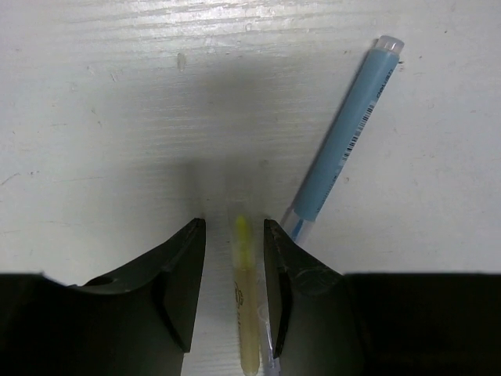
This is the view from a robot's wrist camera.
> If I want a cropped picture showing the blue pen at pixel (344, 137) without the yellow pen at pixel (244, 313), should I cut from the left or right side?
left
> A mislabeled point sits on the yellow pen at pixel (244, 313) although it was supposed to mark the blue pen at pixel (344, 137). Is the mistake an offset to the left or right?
left
